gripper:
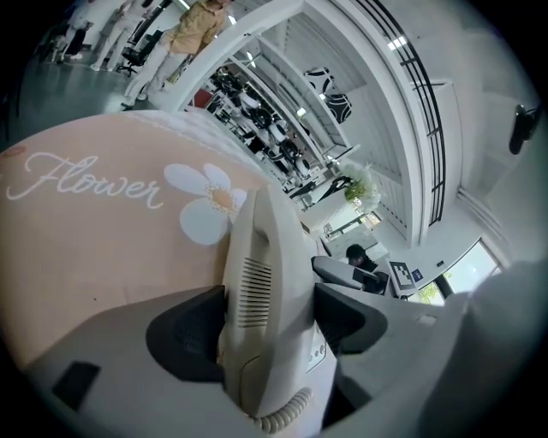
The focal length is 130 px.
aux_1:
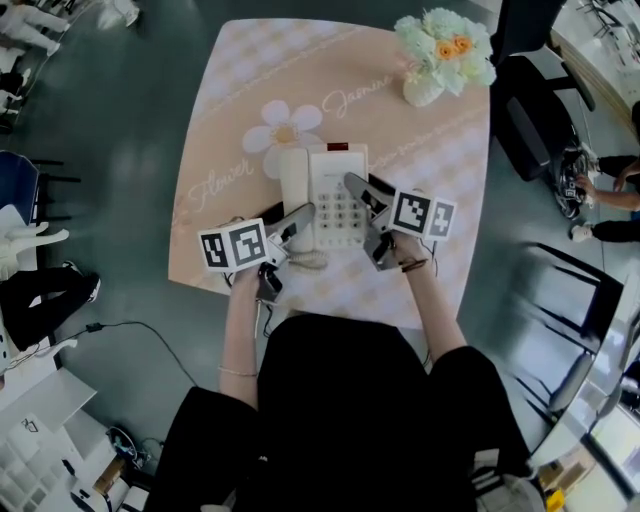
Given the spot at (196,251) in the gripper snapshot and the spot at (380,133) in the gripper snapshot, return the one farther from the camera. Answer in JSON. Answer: {"answer": "spot at (380,133) in the gripper snapshot"}
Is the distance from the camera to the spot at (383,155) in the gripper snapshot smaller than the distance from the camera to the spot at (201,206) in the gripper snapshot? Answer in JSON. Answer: {"answer": false}
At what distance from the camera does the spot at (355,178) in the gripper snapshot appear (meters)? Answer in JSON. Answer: {"answer_m": 0.292}
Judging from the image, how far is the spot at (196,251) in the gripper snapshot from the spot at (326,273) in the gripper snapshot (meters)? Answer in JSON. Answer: {"answer_m": 0.155}
